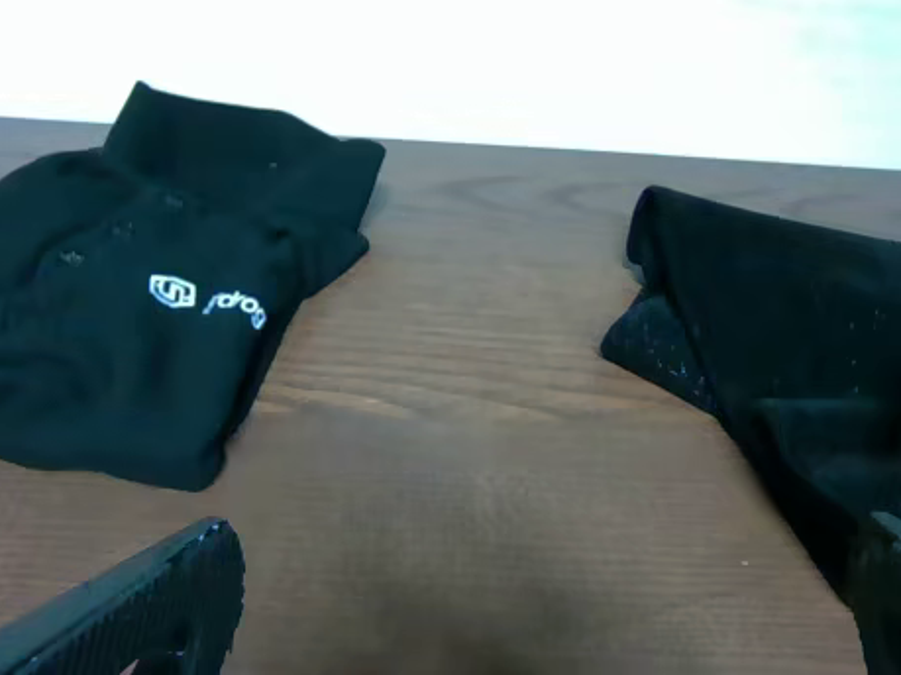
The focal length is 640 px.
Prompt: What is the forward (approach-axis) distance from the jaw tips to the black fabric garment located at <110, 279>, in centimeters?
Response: 23.1 cm.

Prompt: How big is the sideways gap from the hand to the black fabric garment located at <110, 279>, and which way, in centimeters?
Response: Left by 21.8 cm.

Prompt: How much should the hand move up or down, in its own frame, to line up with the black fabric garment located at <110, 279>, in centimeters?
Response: Down by 5.1 cm.

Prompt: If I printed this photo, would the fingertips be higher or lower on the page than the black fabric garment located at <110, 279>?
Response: Lower.

